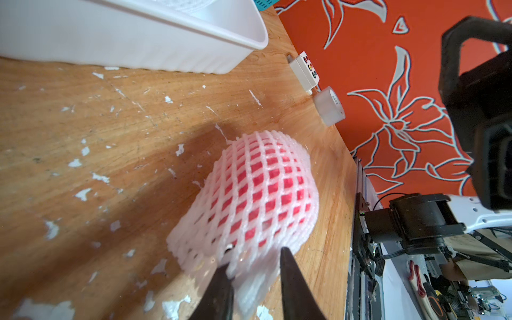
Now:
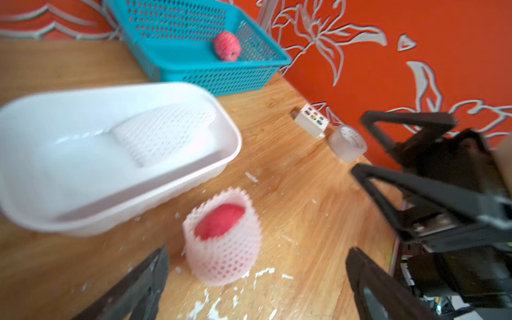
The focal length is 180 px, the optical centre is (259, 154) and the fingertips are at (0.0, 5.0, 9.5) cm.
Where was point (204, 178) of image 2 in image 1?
[210, 65]
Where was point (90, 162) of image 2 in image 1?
out of view
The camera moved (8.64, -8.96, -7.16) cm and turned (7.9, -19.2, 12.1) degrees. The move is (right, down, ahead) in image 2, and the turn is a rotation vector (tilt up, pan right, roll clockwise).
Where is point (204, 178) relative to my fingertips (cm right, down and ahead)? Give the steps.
Same point in image 1: (210, 65)
Lens distortion: small
With the camera's turn undone = (210, 65) rotated by (-7.9, 19.2, -12.1) degrees = (259, 102)
Disparity in y = 102 − 178 = -76 px
Pixels from centre = 102 − 154 = -52 px
Depth = (focal length × move down − pixels from centre × move ahead) / disparity = (180 × (-8.96) − (-52) × (-7.16)) / (-76) = (-1612.8 − 372.32) / (-76) = -1985.12 / (-76) = 26.1 cm
Right of the camera ≈ -8.0 cm
Down from the camera ≈ 3.2 cm
From the fingertips = (right, down, depth) − fingertips = (-8.0, 3.2, 26.1) − (0.0, 5.0, 9.5) = (-8.0, -1.8, 16.6) cm
Would the fingertips close on that exact spot? no
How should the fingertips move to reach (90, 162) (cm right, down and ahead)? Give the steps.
Same point in image 1: out of view, so can't triangulate
Depth by eye ≈ 23.7 cm
Right of the camera ≈ -22.4 cm
Down from the camera ≈ 0.9 cm
From the fingertips = (right, down, depth) − fingertips = (-22.4, 0.9, 23.7) − (0.0, 5.0, 9.5) = (-22.4, -4.1, 14.2) cm
Would the fingertips close on that exact spot? no
